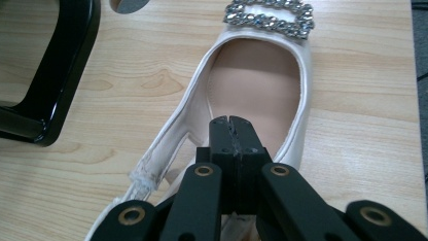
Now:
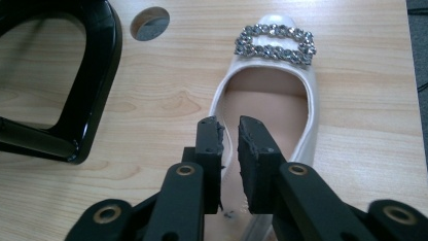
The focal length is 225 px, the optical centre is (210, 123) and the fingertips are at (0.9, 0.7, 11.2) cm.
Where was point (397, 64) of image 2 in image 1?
[396, 45]
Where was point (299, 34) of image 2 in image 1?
[297, 6]
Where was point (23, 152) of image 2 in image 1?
out of view
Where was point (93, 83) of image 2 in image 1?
[64, 58]
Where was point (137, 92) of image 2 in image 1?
[114, 69]
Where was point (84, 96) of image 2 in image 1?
[55, 71]
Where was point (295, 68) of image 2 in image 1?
[290, 42]
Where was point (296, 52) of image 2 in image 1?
[292, 24]
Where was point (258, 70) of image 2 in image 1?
[249, 42]
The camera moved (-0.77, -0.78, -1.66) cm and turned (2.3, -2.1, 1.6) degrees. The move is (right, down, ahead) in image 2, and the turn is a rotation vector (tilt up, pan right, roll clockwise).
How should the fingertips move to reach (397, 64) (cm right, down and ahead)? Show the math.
Same point in image 1: (396, 45)
Lens distortion: small
Corrected for the turn = (396, 45) rotated by (-2.3, 2.1, -1.6) degrees = (405, 47)
Disparity in y = 47 - 64 = -17 px
Pixels from centre = 47 - 123 = -76 px
Depth = (focal length · move down - pixels from centre · move ahead) / disparity = (225 · (-0.78) - (-76) · (-1.66)) / (-17) = (-175.5 - 126.16) / (-17) = -301.66 / (-17) = 17.7 cm
Right of the camera ≈ 14.9 cm
Down from the camera ≈ -4.7 cm
From the fingertips = (right, down, depth) - fingertips = (14.9, -4.7, 17.7) - (0.9, 0.7, 11.2) = (14.0, -5.4, 6.5) cm
Would closing now pinch that exact spot? no
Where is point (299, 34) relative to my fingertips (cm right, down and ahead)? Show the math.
Same point in image 1: (297, 6)
Lens distortion: small
Corrected for the turn = (297, 6) rotated by (-2.3, 2.1, -1.6) degrees = (302, 13)
Disparity in y = 13 - 34 = -21 px
Pixels from centre = 13 - 123 = -110 px
Depth = (focal length · move down - pixels from centre · move ahead) / disparity = (225 · (-0.78) - (-110) · (-1.66)) / (-21) = (-175.5 - 182.6) / (-21) = -358.1 / (-21) = 17.1 cm
Right of the camera = (x - centre x) · depth / focal length = (299 - 210) · 17.1 / 225 = 6.8 cm
Down from the camera = (y - centre y) · depth / focal length = (34 - 123) · 17.1 / 225 = -6.8 cm
From the fingertips = (right, down, depth) - fingertips = (6.8, -6.8, 17.1) - (0.9, 0.7, 11.2) = (5.9, -7.5, 5.9) cm
Would closing now pinch that exact spot? no
